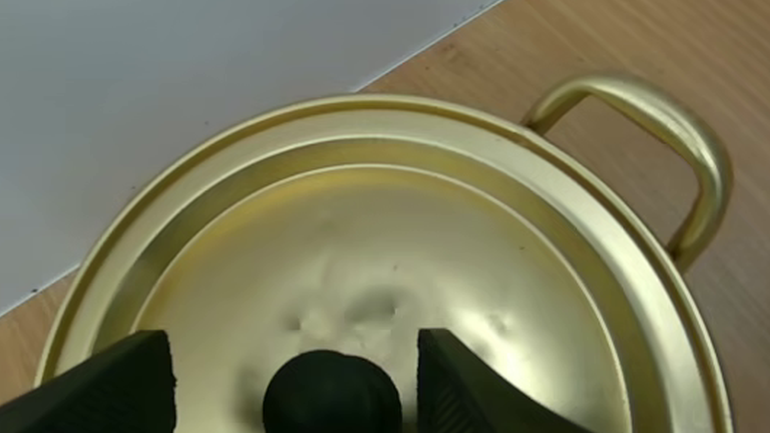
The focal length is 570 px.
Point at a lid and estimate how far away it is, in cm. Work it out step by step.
Pixel: (339, 224)
Opposite edges: (45, 355), (694, 305)
Size in pixels = √((694 - 45)² + (355 - 305)²) = 651 px
True size ≈ 17.2 cm
Depth = focal length · true size / size in pixels = 570 · 17.2 / 651 = 15.1 cm
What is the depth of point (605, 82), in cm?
13.7
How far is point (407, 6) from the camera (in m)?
0.230
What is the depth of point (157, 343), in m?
0.115
